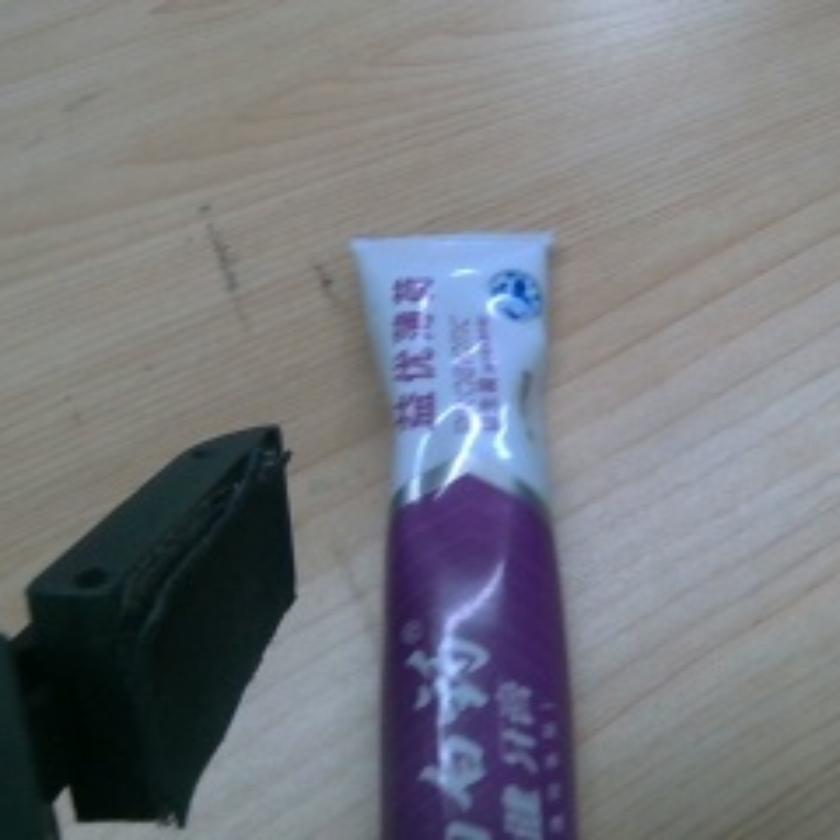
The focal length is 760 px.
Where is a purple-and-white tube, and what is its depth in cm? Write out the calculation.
Position in the image: (474, 579)
Edges: (385, 541), (550, 534)
Size in pixels = sqrt((550 - 385)^2 + (541 - 534)^2) = 165 px
Physical size: about 2.9 cm
Distance from the camera = focal length * physical size / size in pixels = 760 * 2.9 / 165 = 13.4 cm
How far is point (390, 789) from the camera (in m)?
0.116
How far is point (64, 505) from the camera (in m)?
0.161
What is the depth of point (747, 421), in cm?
16.2
